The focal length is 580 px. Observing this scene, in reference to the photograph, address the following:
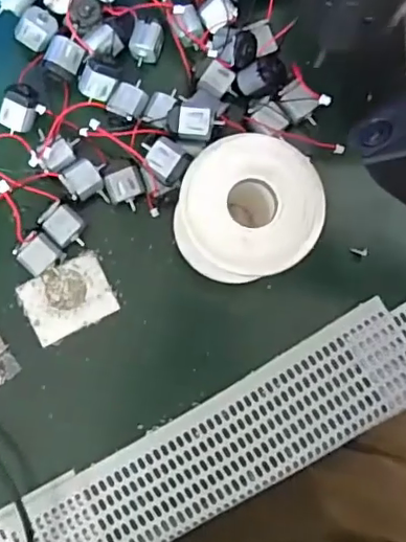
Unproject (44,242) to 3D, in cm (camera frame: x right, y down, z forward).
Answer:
(-8.3, -1.5, 29.9)

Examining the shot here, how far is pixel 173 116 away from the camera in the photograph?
295 millimetres

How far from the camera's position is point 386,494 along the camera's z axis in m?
0.38

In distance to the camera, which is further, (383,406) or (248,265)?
(383,406)

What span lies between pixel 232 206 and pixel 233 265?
0.227 ft

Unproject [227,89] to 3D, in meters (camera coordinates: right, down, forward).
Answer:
(0.014, -0.100, 0.314)

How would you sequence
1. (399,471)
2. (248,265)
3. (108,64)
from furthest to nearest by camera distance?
1. (399,471)
2. (108,64)
3. (248,265)

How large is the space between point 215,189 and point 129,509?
169 millimetres

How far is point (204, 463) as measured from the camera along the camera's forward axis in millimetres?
312

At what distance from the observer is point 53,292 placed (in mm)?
311

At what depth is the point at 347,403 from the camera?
1.046 feet

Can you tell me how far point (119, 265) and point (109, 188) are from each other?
1.68 inches

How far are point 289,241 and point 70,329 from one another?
5.02 inches

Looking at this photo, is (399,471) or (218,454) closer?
(218,454)

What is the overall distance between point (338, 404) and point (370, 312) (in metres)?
0.05

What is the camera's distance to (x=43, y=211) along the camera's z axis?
0.30m

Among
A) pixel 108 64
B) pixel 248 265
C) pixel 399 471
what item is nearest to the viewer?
pixel 248 265

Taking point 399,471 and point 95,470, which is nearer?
point 95,470

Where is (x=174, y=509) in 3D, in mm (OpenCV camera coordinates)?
(-15, 119, 309)

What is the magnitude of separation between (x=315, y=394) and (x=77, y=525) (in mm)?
138

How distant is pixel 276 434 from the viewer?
1.038ft

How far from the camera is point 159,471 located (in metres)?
0.31

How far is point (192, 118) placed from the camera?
0.29 metres
